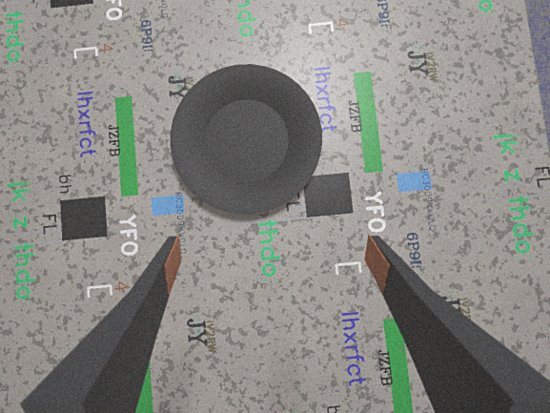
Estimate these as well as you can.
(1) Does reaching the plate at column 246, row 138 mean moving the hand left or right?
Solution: left
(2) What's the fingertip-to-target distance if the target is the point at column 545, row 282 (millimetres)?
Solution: 392 millimetres
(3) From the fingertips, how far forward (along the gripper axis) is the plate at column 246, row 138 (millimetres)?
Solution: 246 millimetres
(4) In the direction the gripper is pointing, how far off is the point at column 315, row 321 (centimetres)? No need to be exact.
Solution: 14 centimetres
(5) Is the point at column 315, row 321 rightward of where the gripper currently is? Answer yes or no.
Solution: yes
